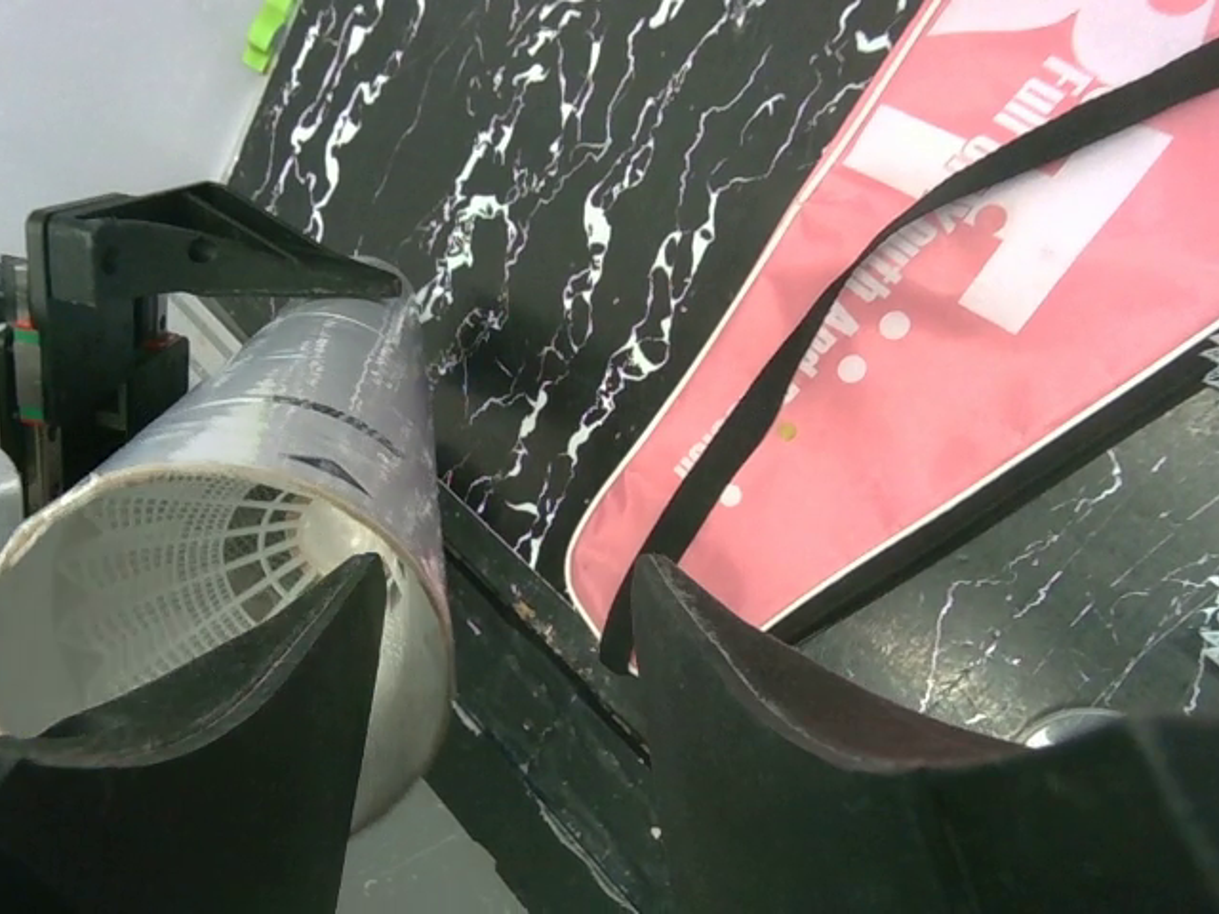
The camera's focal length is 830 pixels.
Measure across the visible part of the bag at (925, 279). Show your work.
Actual size ≈ 15.4 cm
Edges: (830, 150), (1048, 448)
Apparent size = sqrt((1048 - 830)^2 + (448 - 150)^2) = 369 px
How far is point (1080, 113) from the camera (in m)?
0.303
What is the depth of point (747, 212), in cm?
39.4
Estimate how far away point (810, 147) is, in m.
0.377
